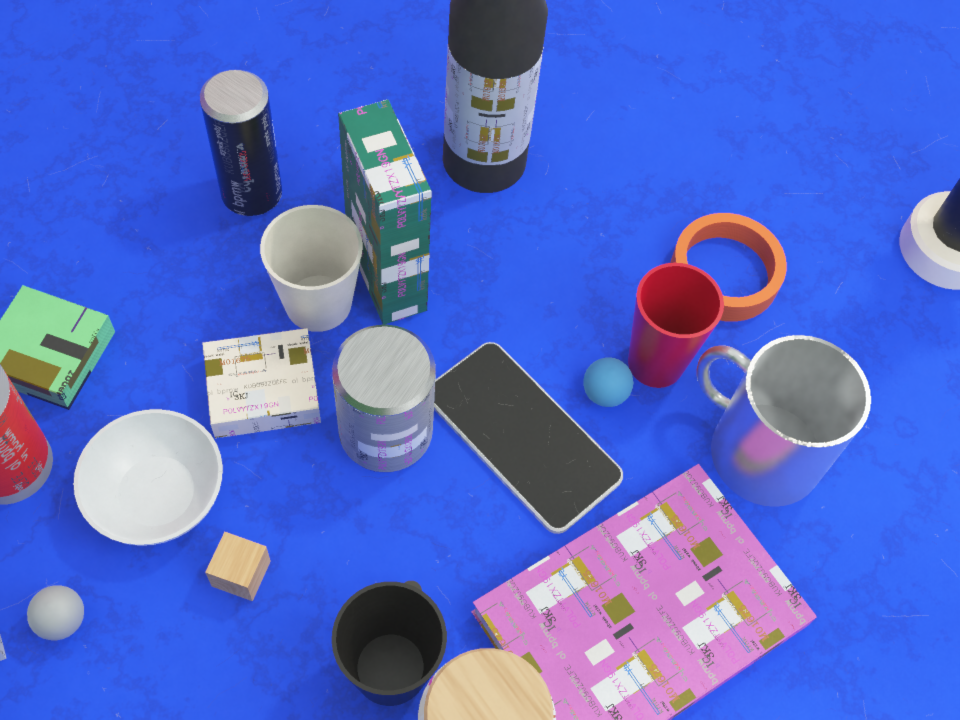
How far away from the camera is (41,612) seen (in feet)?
2.777

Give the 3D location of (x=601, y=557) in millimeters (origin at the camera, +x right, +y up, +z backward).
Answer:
(90, -146, -902)

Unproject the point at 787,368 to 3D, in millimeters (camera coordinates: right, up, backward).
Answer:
(236, -7, -936)

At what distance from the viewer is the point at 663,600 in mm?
889

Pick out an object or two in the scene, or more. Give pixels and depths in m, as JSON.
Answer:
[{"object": "cup", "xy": [313, 260], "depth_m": 1.011}, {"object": "box", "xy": [51, 345], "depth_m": 0.955}]

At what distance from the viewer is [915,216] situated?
1054mm

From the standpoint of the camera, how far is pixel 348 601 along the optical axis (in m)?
0.815

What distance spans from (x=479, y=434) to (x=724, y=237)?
11.60 inches

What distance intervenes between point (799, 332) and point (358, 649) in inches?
17.91

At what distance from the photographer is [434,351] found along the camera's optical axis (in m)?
1.003

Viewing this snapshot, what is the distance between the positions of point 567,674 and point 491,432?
201 millimetres

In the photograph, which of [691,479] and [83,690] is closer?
[83,690]

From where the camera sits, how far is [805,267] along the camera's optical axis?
1.063 meters

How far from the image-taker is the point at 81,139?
108.5cm

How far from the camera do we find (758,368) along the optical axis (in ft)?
3.021

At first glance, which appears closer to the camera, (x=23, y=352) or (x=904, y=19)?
(x=23, y=352)

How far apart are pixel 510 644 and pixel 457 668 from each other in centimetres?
12.9

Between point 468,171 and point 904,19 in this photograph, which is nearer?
point 468,171
